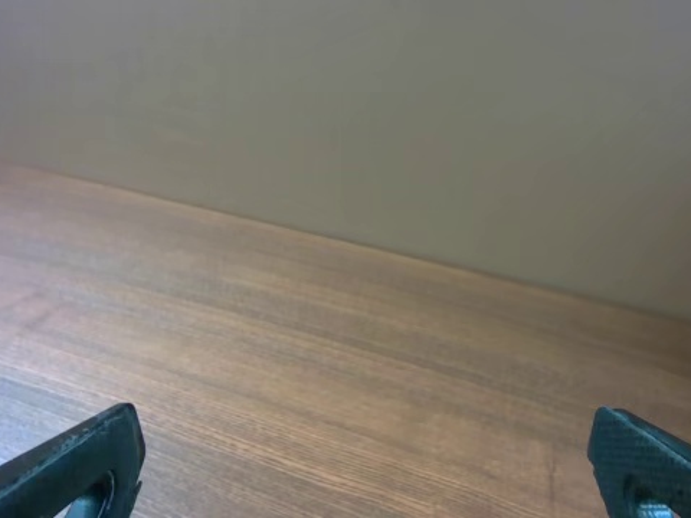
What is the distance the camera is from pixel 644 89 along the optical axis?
45.8cm

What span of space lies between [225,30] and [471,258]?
418 millimetres

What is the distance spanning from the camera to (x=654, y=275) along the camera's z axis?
53.7 cm

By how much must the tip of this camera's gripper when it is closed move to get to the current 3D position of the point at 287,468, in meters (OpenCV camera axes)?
(-0.044, 0.104, 0.216)

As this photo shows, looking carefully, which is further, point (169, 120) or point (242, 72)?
point (169, 120)

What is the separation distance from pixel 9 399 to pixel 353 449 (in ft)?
0.802

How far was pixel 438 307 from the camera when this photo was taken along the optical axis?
521 mm

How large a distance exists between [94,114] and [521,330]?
25.76 inches

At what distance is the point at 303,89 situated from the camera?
0.578 metres

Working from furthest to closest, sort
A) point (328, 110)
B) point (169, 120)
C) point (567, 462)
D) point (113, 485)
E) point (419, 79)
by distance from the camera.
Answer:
point (169, 120) > point (328, 110) > point (419, 79) > point (567, 462) > point (113, 485)

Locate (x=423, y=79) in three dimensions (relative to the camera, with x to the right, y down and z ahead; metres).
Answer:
(0.090, -0.205, 0.526)

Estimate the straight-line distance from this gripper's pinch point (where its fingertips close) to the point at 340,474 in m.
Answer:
0.241

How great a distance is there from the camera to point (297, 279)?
54.3cm

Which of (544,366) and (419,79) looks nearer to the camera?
(544,366)

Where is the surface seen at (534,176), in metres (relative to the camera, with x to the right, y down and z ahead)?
(0.222, -0.097, 0.532)

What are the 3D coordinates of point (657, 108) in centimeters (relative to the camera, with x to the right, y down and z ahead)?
(32.6, -15.7, 46.2)

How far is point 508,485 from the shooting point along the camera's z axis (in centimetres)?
31.3

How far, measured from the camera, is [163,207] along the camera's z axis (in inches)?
27.20

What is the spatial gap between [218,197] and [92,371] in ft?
1.191

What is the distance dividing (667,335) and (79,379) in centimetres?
59.3

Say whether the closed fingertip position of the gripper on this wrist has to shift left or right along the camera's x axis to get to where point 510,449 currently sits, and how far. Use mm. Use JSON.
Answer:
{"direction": "right", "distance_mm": 118}

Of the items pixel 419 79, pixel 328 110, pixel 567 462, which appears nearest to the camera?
pixel 567 462

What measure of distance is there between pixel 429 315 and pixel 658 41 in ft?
1.179

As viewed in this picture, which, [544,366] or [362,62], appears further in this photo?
[362,62]

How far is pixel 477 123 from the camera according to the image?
52.8 centimetres

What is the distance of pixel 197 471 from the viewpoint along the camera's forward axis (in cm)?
30.3

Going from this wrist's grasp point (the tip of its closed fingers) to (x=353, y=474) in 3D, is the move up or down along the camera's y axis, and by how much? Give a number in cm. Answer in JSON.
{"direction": "down", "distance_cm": 10.9}
